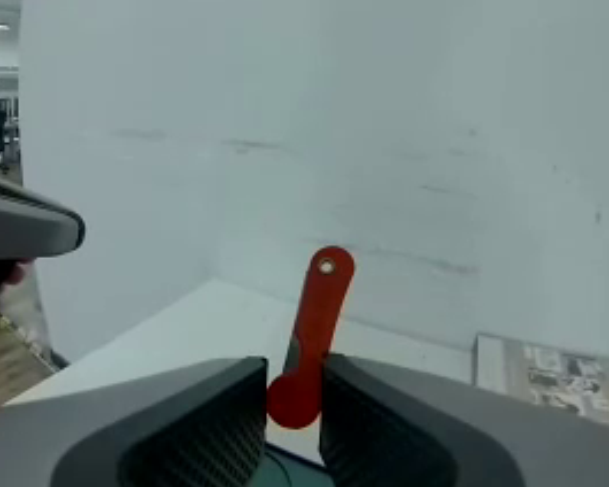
**Question:** How far is the point at (217, 37) away from the point at (132, 164)?
A: 167 mm B: 357 mm
**Answer:** B

**Question:** How far is the point at (201, 320) away from the point at (573, 1)?
A: 3141 mm B: 1512 mm C: 728 mm D: 6522 mm
**Answer:** C

**Question:** How far is the point at (460, 60) away from the point at (76, 334)?
A: 1374 mm B: 2163 mm
**Answer:** A

**Question:** Given the point at (460, 60) and the point at (217, 37), return the one farther from the camera.
A: the point at (217, 37) B: the point at (460, 60)
**Answer:** A

**Question:** Tell me how far into the scene the point at (201, 320) sits, measured from the camera.
A: 573 mm B: 922 mm C: 222 mm D: 356 mm
**Answer:** A

**Question:** Less than 2000 mm from the camera: is that where the point at (76, 334) is?
A: Yes B: No
**Answer:** A

**Question:** Tell me the distance from the camera to the point at (132, 164).
A: 222 mm B: 730 mm C: 330 mm D: 491 mm
**Answer:** B

